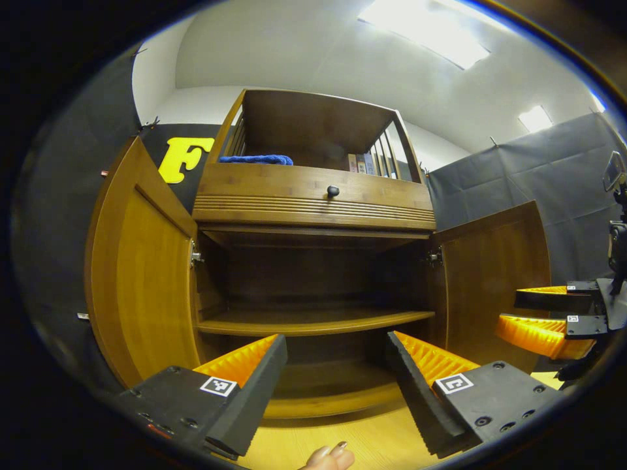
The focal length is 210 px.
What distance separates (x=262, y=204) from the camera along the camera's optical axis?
1.338ft

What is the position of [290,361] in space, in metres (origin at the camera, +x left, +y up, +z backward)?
(0.102, -0.569, -0.689)

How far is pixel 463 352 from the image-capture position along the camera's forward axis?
0.309 m

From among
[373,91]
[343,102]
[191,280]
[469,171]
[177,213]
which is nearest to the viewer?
[177,213]

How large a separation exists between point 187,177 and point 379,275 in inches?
38.01

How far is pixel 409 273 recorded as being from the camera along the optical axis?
56.6 cm

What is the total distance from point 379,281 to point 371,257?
0.107m

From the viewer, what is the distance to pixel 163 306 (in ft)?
0.663

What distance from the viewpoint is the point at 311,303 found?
70.0cm

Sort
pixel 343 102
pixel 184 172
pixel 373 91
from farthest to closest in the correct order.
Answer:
pixel 373 91 → pixel 184 172 → pixel 343 102

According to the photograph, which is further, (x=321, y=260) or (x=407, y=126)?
(x=407, y=126)

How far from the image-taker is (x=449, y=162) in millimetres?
1864

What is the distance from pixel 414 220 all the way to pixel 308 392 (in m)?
0.650

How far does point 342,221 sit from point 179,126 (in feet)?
3.818

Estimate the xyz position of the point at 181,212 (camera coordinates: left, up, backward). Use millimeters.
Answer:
(204, 40, -274)

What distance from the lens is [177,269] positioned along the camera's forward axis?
0.272 meters

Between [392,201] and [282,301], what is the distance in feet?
1.708

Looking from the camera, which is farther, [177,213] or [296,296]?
[296,296]

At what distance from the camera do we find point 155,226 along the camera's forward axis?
0.635 feet

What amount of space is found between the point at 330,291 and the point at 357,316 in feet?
0.808

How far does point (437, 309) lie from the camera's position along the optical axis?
16.46 inches

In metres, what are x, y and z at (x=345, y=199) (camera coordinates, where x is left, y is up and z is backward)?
(-0.070, 0.089, -0.447)

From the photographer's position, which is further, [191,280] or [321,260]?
[321,260]
